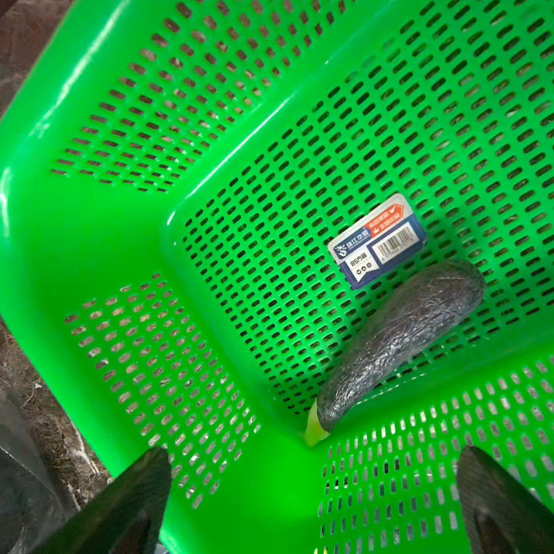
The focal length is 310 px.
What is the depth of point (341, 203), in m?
0.20
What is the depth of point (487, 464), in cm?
8.2
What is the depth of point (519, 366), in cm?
18.5
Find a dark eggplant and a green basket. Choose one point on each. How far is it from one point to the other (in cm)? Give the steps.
Dark eggplant: at (400, 334), depth ≈ 17.5 cm
Green basket: at (31, 241), depth ≈ 15.9 cm
Gap in the image plane ≈ 20.0 cm
Depth gap = 17.5 − 15.9 = 1.6 cm
Distance = √(gap in the image plane² + depth gap²) = √(20.0² + 1.6²) = 20.1 cm
